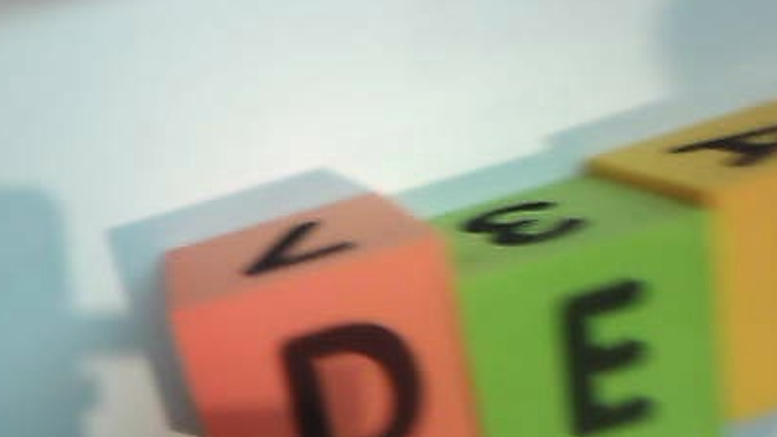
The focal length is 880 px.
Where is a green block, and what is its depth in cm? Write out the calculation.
Location: (583, 274)
Opposite edges: (466, 357), (712, 309)
Span in the image = sqrt((712 - 466)^2 + (357 - 309)^2) = 251 px
Physical span ≈ 4.8 cm
Depth = focal length * physical span / span in the image = 880 * 4.8 / 251 = 16.8 cm
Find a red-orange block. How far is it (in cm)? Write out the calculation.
Location: (311, 315)
Opposite edges: (195, 398), (455, 327)
Span in the image = sqrt((455 - 195)^2 + (398 - 327)^2) = 270 px
Physical span ≈ 4.9 cm
Depth = focal length * physical span / span in the image = 880 * 4.9 / 270 = 16.0 cm
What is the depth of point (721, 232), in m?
0.162
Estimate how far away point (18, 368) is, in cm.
20.3
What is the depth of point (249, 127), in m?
0.191
